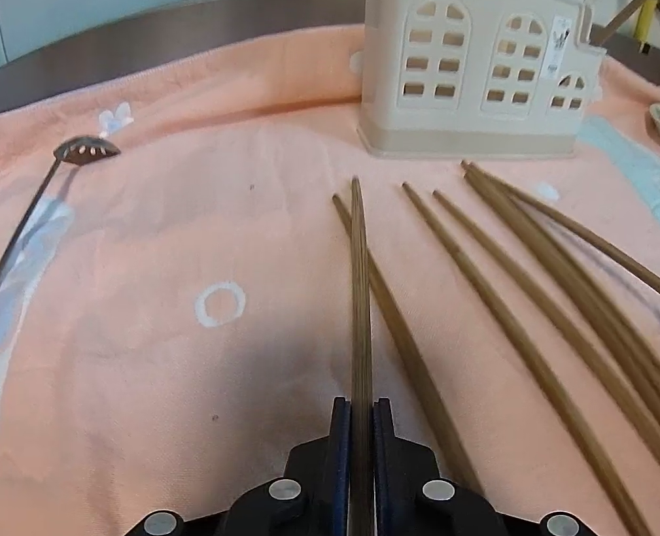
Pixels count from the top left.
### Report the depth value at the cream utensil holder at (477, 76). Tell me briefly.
Approximately 242 millimetres.

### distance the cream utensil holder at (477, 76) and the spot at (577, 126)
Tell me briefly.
I get 120 millimetres.

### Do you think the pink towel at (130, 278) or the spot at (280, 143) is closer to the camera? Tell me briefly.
The pink towel at (130, 278) is closer.

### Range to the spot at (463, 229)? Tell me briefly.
The camera is 223 millimetres from the spot at (463, 229).

